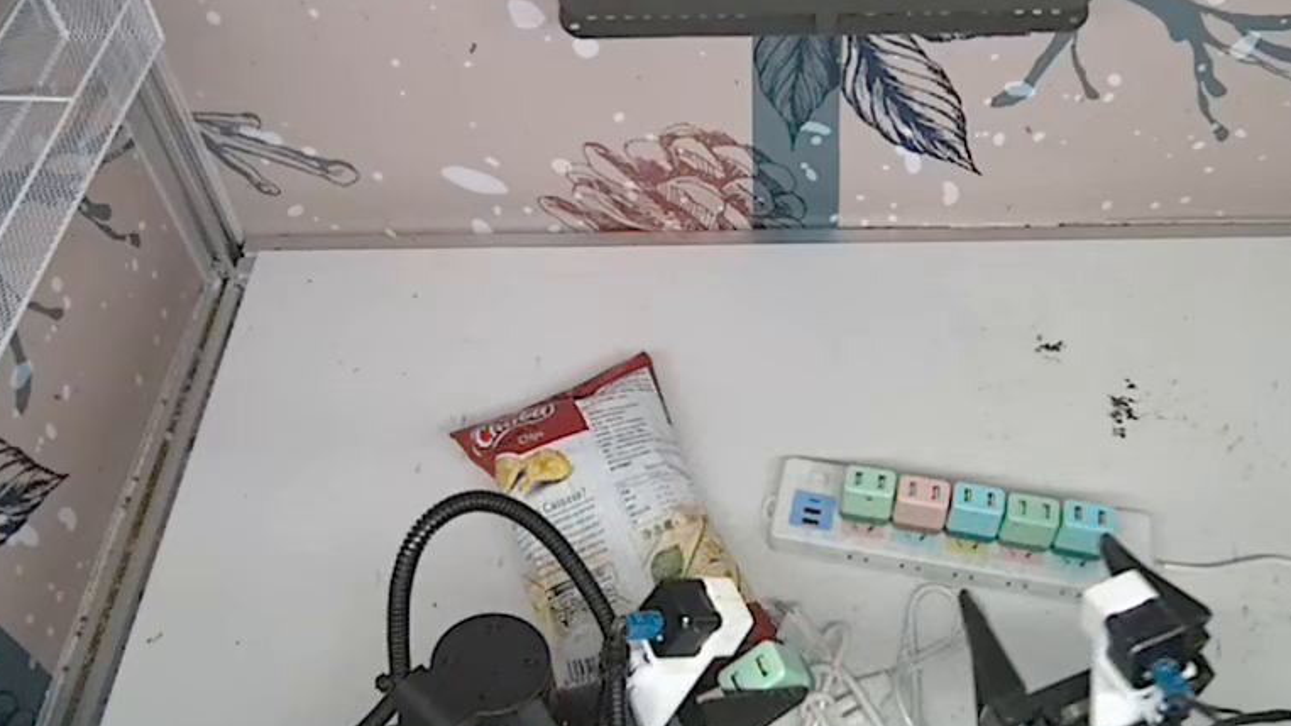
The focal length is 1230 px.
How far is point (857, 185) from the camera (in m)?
1.237
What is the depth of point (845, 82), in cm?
115.5
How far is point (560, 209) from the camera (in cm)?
126.0
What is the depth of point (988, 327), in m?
1.160
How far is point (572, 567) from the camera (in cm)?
60.3
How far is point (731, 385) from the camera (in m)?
1.107
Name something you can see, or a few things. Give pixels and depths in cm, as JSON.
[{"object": "small white power strip", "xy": [909, 346], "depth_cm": 113.3}]
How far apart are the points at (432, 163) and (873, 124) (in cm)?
43.7
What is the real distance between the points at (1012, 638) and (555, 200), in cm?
62.0
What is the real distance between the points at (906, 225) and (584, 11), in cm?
45.8
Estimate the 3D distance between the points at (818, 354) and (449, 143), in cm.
41.6
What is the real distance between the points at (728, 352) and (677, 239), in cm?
19.1
